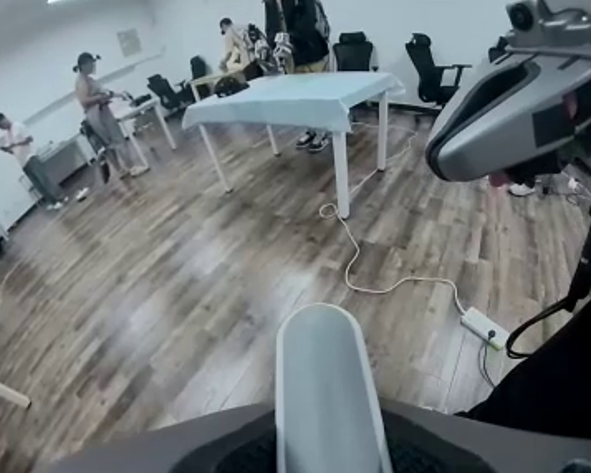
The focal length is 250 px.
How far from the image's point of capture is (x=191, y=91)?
4.996 meters

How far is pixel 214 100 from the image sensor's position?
5.510 ft

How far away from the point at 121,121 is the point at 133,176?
28.12 inches

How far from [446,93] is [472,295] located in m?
2.545

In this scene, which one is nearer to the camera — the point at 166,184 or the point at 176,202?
the point at 176,202

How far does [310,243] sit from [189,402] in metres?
1.054

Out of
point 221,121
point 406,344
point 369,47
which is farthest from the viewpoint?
point 369,47

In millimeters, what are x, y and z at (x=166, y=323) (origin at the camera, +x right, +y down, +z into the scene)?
(-715, 453, 1251)

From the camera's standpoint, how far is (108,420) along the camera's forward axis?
2.844 ft

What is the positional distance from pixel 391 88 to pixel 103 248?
2603mm

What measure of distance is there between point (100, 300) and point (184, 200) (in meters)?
1.098

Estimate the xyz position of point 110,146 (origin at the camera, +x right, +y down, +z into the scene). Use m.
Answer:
(-2.334, -1.192, 2.815)

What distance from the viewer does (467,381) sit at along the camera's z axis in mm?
756

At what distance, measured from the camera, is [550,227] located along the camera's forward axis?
125.7 cm

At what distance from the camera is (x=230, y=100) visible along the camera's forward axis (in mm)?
1548

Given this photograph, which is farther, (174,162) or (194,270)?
(174,162)

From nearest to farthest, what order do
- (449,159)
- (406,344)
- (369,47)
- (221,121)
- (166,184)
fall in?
1. (449,159)
2. (406,344)
3. (221,121)
4. (166,184)
5. (369,47)

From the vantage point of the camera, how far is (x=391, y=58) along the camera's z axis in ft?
9.565

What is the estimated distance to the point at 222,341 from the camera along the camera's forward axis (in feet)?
3.644

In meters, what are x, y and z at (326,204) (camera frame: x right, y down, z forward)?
(0.222, -0.234, 1.787)

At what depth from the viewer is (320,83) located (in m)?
1.463

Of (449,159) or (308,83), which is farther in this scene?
(308,83)

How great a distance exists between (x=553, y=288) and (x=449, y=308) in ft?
2.266
